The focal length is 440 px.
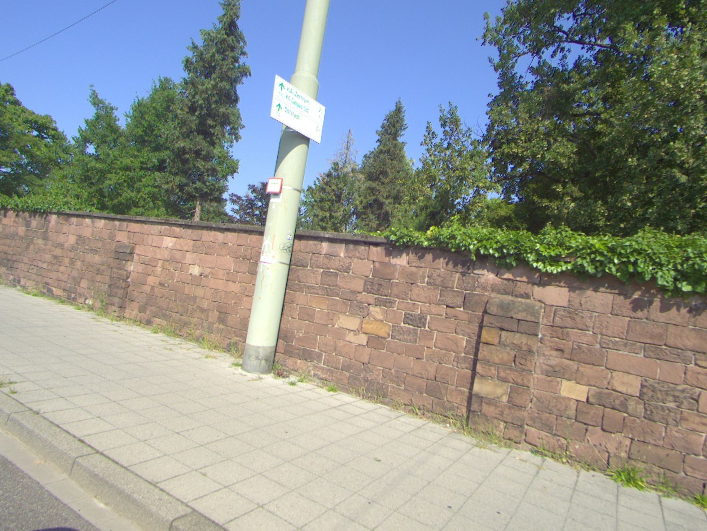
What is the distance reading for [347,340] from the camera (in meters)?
5.60

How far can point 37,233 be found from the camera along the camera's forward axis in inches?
417

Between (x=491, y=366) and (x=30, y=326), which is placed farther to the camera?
(x=30, y=326)

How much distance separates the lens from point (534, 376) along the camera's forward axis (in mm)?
4326

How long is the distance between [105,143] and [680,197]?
40686 mm

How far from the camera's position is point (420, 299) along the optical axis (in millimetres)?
5172

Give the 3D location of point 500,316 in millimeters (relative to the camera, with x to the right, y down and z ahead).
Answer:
(1544, 518, 4573)

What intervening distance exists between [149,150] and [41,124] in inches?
548

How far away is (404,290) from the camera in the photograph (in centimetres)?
530

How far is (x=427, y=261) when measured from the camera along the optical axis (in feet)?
17.0

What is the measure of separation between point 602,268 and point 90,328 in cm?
754

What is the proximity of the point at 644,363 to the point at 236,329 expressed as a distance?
5.23 metres

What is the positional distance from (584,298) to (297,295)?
3.56m

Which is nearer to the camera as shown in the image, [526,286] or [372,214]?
[526,286]

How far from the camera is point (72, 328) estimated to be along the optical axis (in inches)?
278

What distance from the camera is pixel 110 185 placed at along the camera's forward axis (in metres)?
33.7

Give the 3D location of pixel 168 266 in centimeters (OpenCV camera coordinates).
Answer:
(-330, 2, 777)

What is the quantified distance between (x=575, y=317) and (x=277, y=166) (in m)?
4.03

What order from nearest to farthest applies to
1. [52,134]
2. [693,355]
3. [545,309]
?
[693,355] < [545,309] < [52,134]

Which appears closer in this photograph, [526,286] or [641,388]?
[641,388]

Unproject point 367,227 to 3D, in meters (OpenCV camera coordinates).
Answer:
(0.85, -2.21, 26.43)

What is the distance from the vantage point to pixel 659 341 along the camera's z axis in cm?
392

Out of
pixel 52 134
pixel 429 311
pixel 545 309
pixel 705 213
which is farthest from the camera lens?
pixel 52 134
